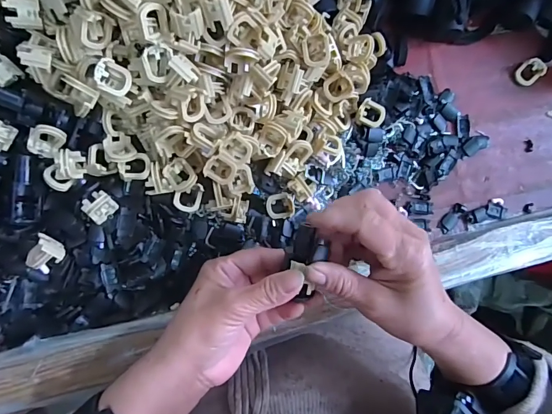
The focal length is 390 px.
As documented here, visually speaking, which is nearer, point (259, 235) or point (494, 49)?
point (259, 235)

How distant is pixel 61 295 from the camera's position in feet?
1.022

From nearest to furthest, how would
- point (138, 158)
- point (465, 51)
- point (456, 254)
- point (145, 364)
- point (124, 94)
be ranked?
point (145, 364), point (124, 94), point (138, 158), point (456, 254), point (465, 51)

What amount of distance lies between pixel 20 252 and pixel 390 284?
0.285 m

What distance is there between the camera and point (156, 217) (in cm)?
31.7

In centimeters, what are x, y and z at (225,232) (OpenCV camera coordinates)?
(-4.3, 2.3, 33.6)

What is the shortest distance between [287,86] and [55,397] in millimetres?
304

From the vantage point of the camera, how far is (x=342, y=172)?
1.180 ft

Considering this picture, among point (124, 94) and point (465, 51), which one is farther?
point (465, 51)

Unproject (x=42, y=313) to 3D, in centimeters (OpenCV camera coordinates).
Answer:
(-18.7, 8.6, 31.6)

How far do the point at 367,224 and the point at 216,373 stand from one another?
0.142 metres

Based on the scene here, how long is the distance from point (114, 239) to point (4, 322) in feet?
0.360

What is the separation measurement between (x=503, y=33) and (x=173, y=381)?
459 mm

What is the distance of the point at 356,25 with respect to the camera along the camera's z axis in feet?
1.122

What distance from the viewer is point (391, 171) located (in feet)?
1.214

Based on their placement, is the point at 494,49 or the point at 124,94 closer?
the point at 124,94

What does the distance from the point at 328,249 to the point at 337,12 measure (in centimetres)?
21.5

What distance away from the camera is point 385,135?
1.221 ft

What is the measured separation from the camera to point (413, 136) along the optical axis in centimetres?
37.2

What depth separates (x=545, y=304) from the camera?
65.8 centimetres

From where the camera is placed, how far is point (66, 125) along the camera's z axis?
299 mm

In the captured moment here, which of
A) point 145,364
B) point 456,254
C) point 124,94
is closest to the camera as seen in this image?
point 145,364

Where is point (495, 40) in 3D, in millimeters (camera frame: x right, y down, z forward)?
(233, -177, 409)
